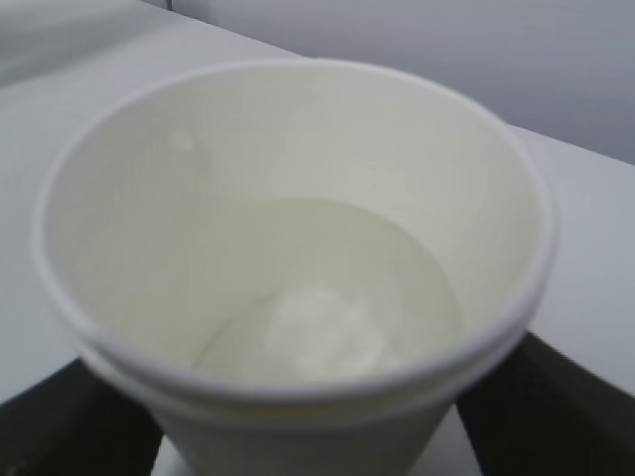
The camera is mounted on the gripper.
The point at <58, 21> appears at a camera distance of 0.372 metres.
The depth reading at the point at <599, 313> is 0.162 metres.
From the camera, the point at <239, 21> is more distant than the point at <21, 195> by 0.156 metres.
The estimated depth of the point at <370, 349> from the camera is 0.142 metres.
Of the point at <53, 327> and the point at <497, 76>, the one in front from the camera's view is the point at <53, 327>.
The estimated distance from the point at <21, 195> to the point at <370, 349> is 0.167 metres.
